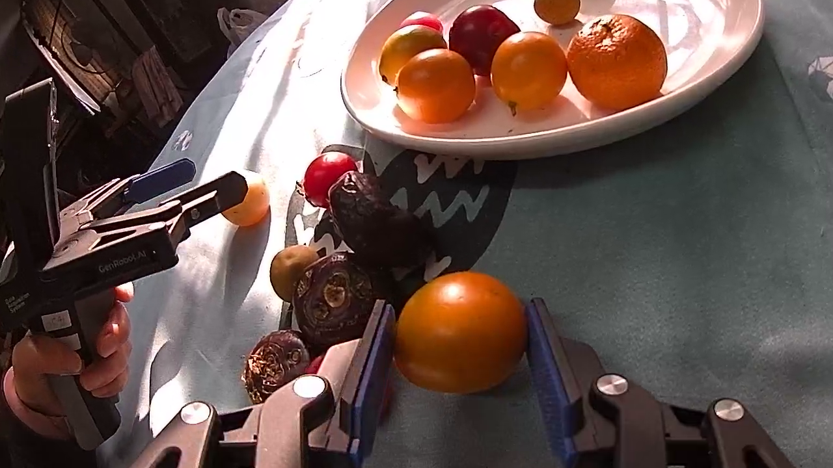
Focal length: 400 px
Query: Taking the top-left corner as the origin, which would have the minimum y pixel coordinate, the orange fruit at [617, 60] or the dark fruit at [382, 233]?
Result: The orange fruit.
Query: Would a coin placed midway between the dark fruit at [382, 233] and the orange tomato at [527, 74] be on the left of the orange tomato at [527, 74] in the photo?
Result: Yes.
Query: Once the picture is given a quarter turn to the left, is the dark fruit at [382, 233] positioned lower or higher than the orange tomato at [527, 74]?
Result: Lower.
